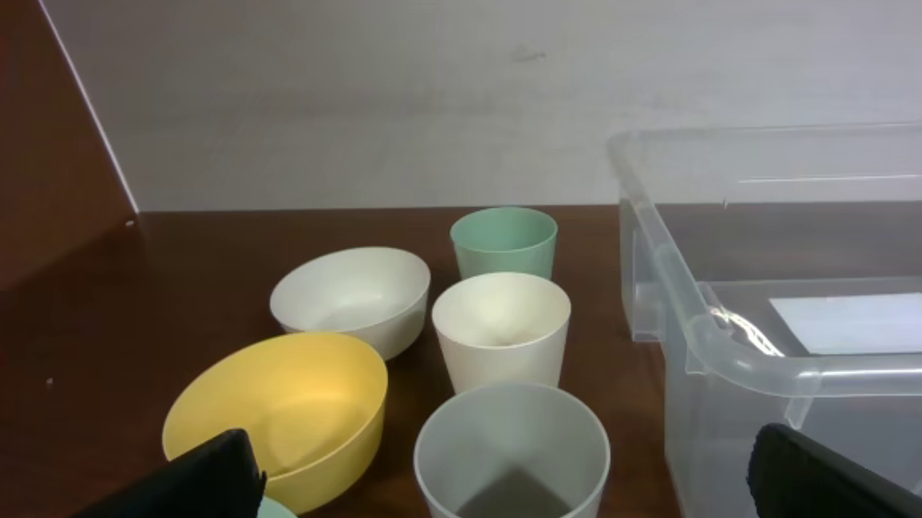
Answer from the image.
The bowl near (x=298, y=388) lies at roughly 343 millimetres from the camera.
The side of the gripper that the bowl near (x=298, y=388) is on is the left.
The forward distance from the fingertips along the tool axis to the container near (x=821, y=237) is 322 millimetres.
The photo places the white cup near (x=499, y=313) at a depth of 331 millimetres.
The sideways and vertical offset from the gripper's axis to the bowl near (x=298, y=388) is 142 millimetres to the left and 148 millimetres down.
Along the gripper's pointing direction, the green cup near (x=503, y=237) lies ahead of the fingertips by 310 millimetres.
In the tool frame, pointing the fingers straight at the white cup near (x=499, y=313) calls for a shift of 7 millimetres to the left and 97 millimetres down.
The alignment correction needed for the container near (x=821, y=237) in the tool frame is 254 millimetres to the right and 87 millimetres down.
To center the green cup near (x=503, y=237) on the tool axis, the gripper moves 7 millimetres to the left and 83 millimetres down.
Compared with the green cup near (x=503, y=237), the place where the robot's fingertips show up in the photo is lower.
